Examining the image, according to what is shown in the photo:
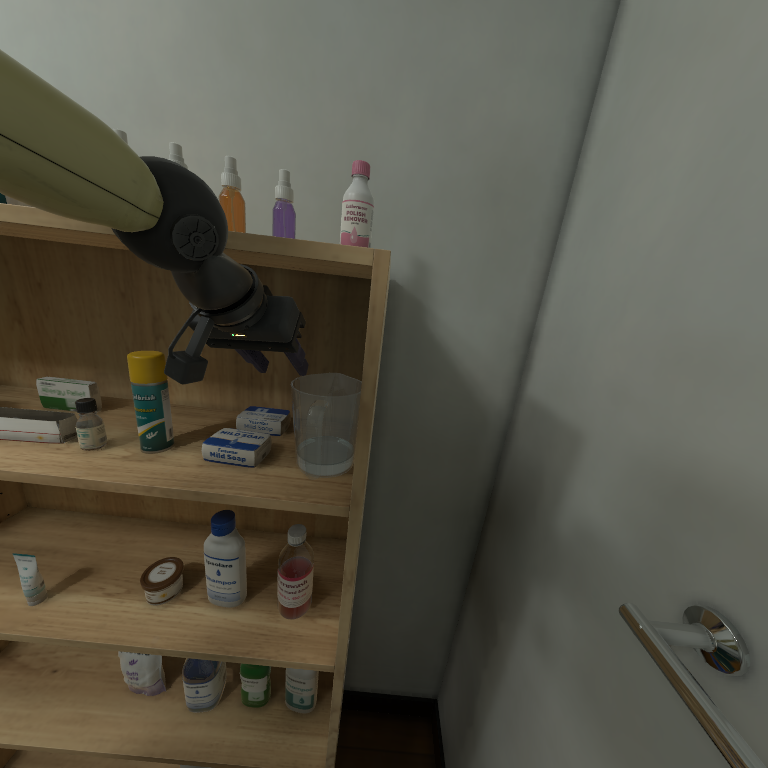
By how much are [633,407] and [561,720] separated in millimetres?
479

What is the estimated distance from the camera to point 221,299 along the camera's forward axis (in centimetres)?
25.4

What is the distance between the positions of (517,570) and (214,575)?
0.604 m

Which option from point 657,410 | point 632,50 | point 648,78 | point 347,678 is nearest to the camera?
point 657,410

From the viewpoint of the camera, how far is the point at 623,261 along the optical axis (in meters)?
0.413

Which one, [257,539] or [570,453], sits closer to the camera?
[570,453]

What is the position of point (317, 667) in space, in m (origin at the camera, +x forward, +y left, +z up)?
(0.514, 0.118, -0.504)

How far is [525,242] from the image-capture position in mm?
588

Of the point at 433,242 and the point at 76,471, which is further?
the point at 433,242

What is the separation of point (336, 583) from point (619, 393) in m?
0.669

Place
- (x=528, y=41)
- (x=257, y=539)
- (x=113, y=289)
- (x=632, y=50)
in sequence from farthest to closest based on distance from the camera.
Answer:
1. (x=257, y=539)
2. (x=113, y=289)
3. (x=528, y=41)
4. (x=632, y=50)

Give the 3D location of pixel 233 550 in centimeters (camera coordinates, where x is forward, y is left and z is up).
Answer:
(54.3, 28.3, -31.3)

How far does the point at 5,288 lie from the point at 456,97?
977mm

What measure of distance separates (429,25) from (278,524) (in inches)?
42.62

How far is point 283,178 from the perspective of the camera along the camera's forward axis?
0.373 m

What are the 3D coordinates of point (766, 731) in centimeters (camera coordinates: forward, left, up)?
(22.2, -29.4, -26.7)

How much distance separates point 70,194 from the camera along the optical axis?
15.8cm

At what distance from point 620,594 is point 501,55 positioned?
85.1 centimetres

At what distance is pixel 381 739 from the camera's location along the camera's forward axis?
96.1 centimetres

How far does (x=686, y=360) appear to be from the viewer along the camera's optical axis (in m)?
0.312

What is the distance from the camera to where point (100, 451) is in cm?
47.1

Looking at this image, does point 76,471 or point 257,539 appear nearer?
point 76,471

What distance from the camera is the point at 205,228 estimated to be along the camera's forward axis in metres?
0.211
